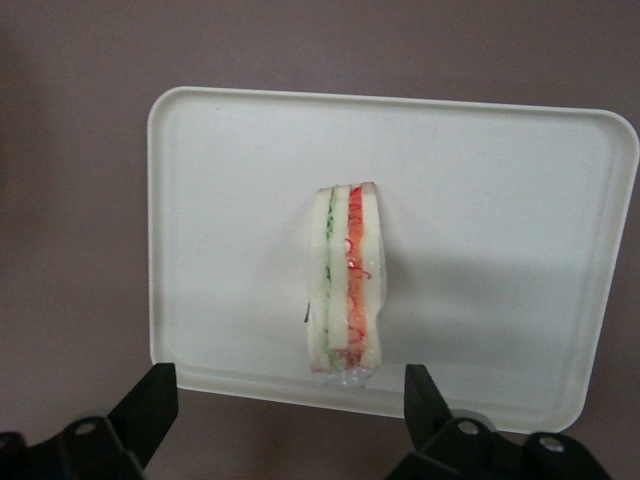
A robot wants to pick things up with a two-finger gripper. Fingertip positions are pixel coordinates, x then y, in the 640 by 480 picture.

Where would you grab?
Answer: [[295, 283], [398, 280]]

